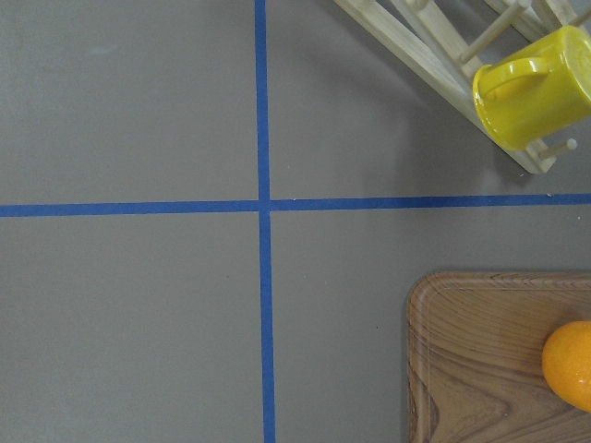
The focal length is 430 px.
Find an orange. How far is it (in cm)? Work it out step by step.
Pixel: (572, 364)
Opposite edges: (566, 325), (566, 401)
Size in pixels = 401 - 325 = 76 px
True size ~ 6.0 cm
Depth = focal length * true size / size in pixels = 430 * 6.0 / 76 = 33.9 cm
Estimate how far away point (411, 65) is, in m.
0.39
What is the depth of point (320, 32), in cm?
39.6
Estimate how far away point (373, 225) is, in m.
0.39
